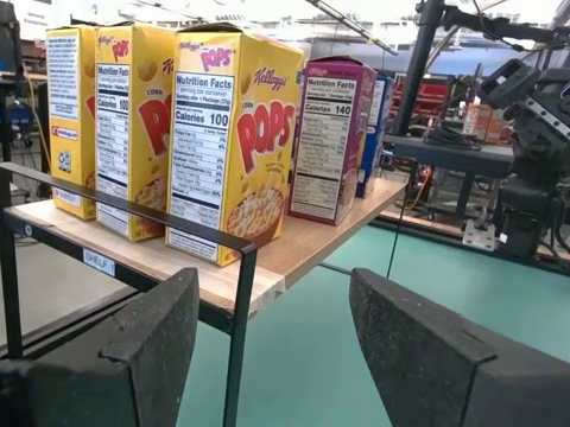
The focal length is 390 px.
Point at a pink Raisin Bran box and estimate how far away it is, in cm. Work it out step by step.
Location: (339, 88)
Edge pixels: (317, 220), (342, 57)
Size in the image = sqrt((342 - 317)^2 + (220 - 57)^2) = 165 px
True size ≈ 12.3 cm
Depth = focal length * true size / size in the image = 390 * 12.3 / 165 = 29.1 cm
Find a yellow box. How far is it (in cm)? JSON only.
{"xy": [69, 43], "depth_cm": 23.8}
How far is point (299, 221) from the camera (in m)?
0.310
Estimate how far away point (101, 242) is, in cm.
23.3
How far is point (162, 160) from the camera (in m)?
0.229
